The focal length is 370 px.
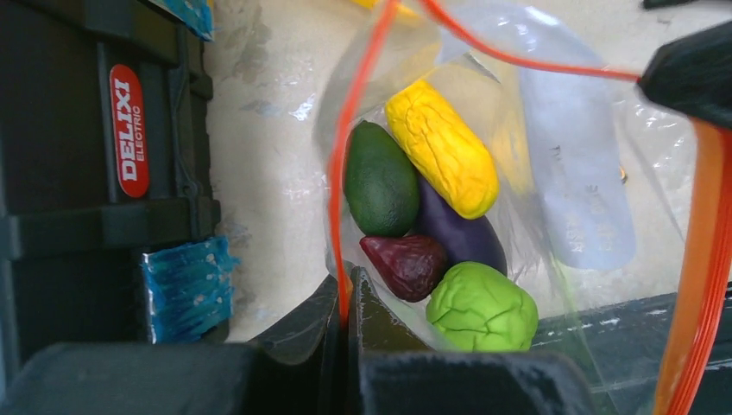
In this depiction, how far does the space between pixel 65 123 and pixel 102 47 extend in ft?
0.171

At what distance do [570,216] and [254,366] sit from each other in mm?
371

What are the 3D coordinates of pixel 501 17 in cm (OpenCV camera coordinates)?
(12.1, -17.6, 34.0)

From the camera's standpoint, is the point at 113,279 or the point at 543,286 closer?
the point at 113,279

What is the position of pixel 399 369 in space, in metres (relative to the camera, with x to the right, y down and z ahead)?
(0.002, 0.013, 0.031)

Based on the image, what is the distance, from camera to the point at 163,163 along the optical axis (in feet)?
0.810

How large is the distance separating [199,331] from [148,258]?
0.070m

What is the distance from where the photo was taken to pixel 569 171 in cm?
34.2

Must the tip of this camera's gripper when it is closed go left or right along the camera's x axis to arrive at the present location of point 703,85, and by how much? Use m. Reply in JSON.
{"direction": "right", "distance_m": 0.083}

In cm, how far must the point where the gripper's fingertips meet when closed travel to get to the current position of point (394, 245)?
12.2

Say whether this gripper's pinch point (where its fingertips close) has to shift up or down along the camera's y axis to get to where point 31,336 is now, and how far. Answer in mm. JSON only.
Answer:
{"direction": "down", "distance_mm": 35}

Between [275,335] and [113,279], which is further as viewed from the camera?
[113,279]

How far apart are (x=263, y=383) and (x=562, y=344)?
0.396 metres

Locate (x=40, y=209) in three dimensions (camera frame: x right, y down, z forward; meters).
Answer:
(-0.157, 0.000, 0.175)

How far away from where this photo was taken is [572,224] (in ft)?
1.145

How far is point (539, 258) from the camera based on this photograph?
361 mm

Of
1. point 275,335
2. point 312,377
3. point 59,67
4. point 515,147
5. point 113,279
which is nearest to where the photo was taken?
point 312,377

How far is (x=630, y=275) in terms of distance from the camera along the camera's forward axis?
0.358m

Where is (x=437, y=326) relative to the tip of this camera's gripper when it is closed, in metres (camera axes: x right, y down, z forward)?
(0.051, 0.053, 0.098)

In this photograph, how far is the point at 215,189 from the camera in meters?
0.368

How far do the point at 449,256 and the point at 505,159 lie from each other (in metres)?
0.127

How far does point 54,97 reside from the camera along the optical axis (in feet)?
0.601

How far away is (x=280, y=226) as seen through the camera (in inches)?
14.49

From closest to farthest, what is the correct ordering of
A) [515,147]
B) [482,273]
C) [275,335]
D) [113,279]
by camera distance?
[275,335]
[113,279]
[482,273]
[515,147]

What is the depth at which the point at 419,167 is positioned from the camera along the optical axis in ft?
0.935

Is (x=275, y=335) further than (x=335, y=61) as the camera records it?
No

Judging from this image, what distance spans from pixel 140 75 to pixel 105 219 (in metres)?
0.097
